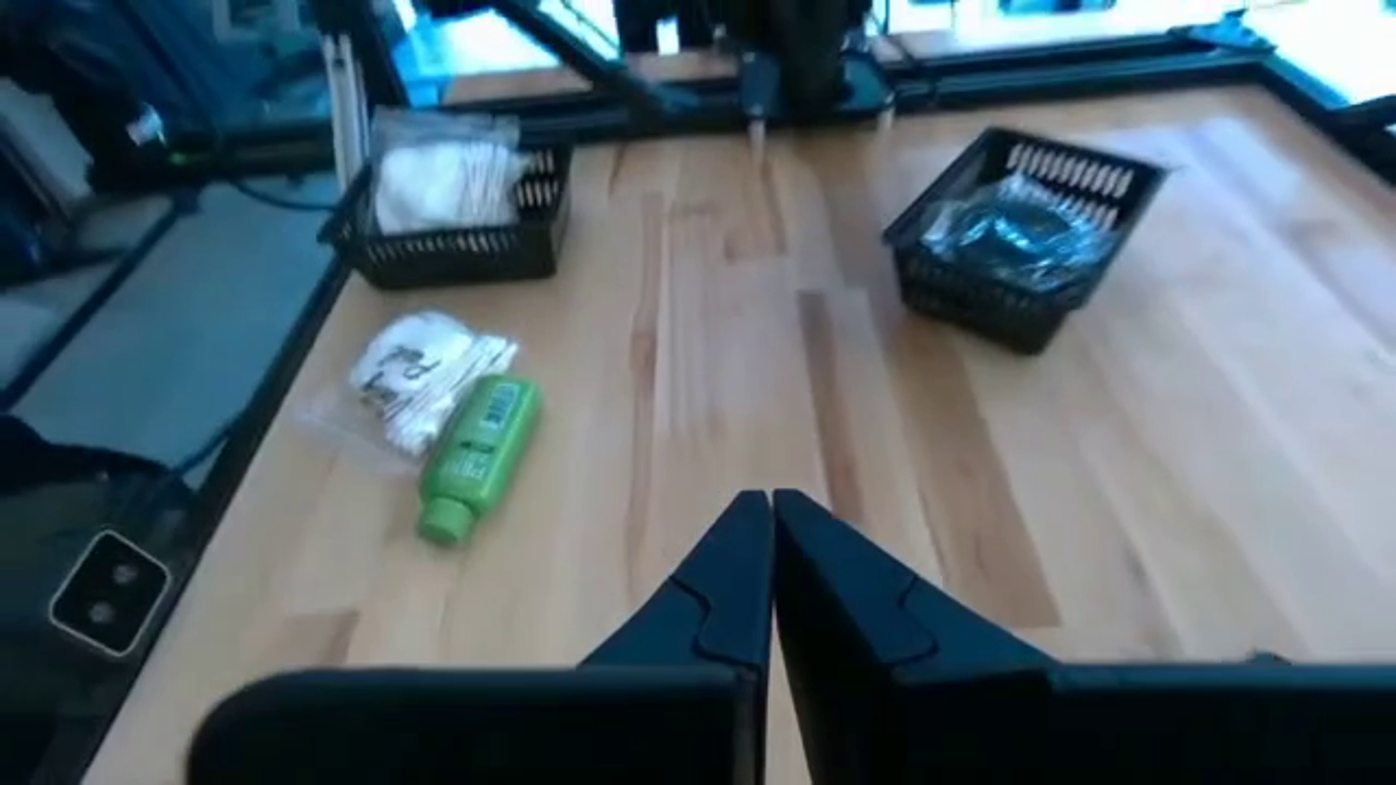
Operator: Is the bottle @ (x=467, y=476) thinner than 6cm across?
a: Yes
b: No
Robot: a
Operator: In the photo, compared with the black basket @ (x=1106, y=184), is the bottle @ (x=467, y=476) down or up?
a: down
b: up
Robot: a
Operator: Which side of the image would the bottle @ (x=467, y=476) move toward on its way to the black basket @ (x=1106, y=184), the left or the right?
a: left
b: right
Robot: b
